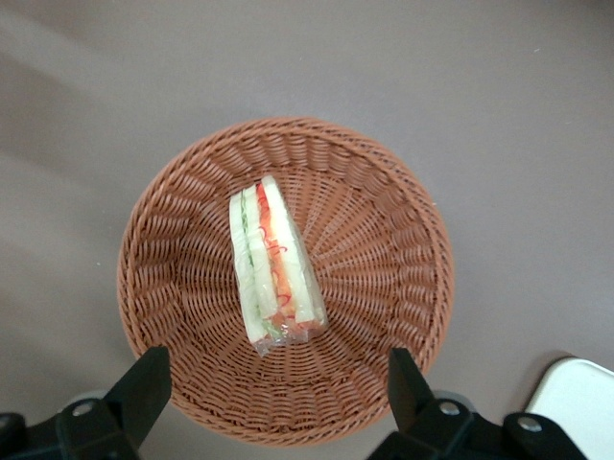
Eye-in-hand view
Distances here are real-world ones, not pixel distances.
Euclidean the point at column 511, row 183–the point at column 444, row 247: 4.8 inches.
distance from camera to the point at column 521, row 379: 15.6 inches.
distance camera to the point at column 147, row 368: 5.0 inches.
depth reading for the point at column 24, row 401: 15.0 inches.
